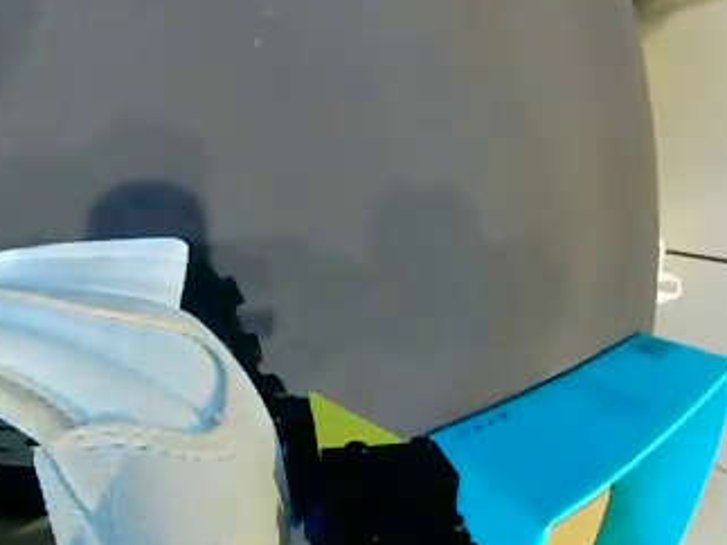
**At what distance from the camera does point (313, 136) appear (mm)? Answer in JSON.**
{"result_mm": 283}

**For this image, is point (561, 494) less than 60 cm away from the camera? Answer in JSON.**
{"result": true}

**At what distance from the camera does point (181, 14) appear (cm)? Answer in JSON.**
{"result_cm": 23.4}

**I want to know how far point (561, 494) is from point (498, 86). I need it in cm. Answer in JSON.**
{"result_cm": 29.2}

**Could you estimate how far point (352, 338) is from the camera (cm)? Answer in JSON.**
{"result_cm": 31.8}

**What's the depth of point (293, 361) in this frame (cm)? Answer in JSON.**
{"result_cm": 30.3}

